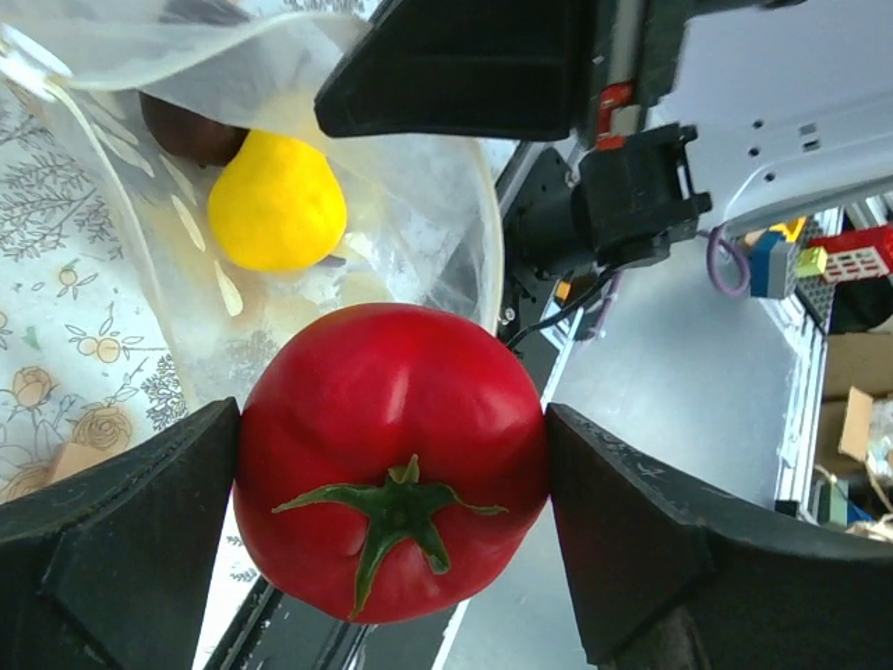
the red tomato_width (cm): 7.0
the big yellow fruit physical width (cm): 6.6
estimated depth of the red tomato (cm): 12.3
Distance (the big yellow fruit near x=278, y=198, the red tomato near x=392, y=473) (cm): 20.2
